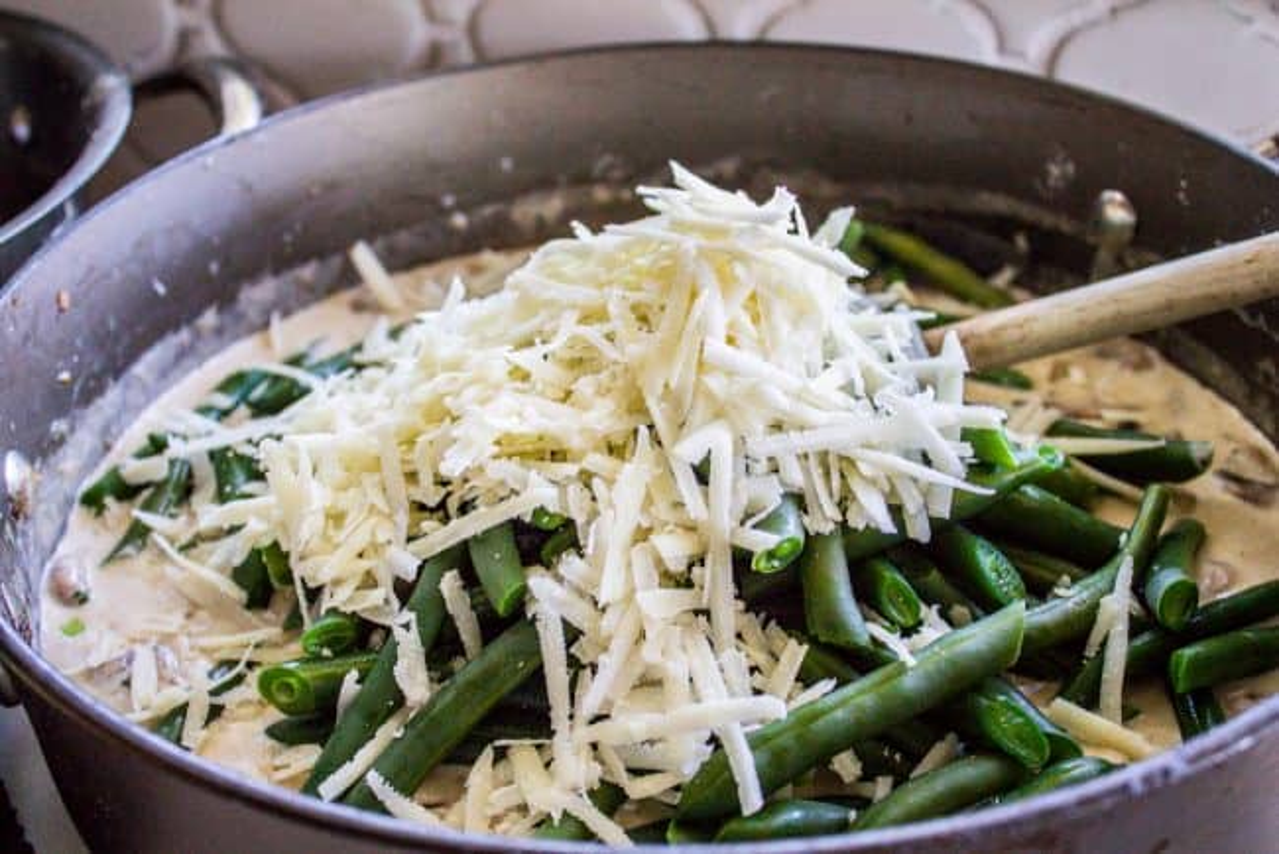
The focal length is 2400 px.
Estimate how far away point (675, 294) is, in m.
0.495
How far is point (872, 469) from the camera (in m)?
0.485
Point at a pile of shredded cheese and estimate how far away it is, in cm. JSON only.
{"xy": [614, 467], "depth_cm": 48.4}
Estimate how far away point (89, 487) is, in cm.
58.1
